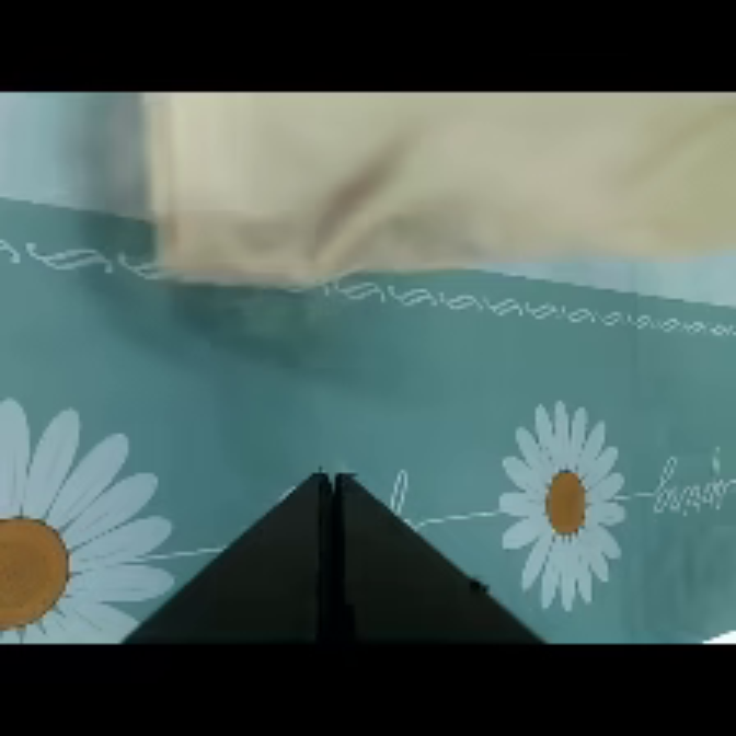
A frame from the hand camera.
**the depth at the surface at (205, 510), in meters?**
About 0.324 m.

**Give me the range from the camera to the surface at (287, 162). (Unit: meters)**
About 0.361 m.

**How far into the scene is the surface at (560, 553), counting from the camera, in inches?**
About 18.1 in.

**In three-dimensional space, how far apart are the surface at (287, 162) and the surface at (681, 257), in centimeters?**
About 33.7 cm.

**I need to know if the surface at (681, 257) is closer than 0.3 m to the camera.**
Nope.

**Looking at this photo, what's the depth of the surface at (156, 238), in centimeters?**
About 32.0 cm.

